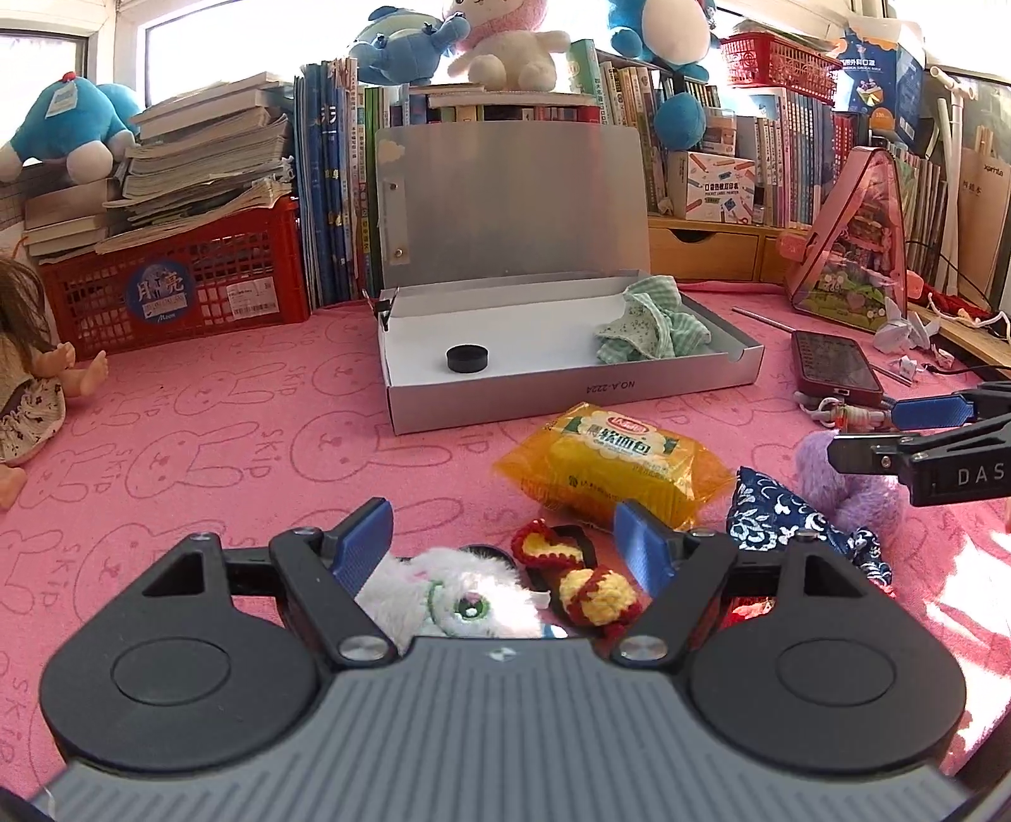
### Check which of the purple plush and the small black round lid near [461, 358] is farther from the camera.
The farther one is the small black round lid.

### Can I get the width of the yellow snack pack?
I'd estimate 6 cm.

### what depth is the yellow snack pack at
Somewhere near 21 cm.

### Please estimate the real-world length of the yellow snack pack, taking its longest visible dimension.
I make the yellow snack pack about 9 cm.

### What is the Euclidean distance between the white plush toy near [507, 55] and the small black round lid near [461, 358]?
Close to 42 cm.

### Straight-line distance, the yellow snack pack near [591, 460] to the purple plush near [851, 501]?
roughly 15 cm

